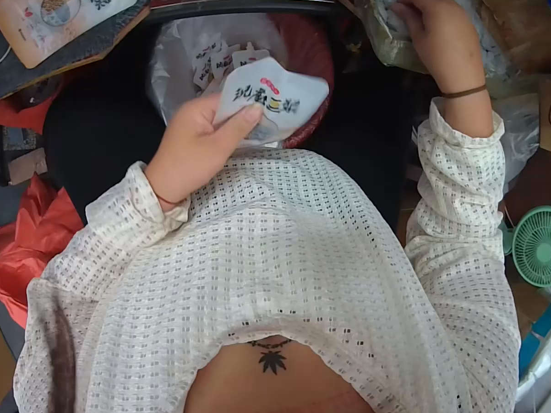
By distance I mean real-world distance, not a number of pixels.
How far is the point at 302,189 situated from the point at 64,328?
31.6cm

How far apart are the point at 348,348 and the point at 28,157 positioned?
1.186m

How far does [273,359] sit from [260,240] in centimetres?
10.6

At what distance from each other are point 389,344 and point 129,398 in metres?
0.197

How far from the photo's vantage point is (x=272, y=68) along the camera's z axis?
8.26 inches

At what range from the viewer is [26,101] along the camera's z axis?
0.451 metres

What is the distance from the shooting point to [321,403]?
0.169 meters

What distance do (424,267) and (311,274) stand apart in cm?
18.5

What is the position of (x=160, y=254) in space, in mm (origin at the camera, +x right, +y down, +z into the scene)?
(-104, 43, 241)

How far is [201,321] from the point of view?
0.641ft

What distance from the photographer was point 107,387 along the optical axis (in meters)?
0.141

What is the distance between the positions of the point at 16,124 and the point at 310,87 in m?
0.551

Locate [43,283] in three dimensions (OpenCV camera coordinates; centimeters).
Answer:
(-27.4, 8.8, 24.4)

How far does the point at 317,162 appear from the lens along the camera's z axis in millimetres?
393

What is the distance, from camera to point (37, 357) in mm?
164

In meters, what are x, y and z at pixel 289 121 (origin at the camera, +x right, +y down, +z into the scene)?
(0.015, -0.084, 0.271)

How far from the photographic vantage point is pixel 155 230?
263mm

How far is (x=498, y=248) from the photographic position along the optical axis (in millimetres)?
272
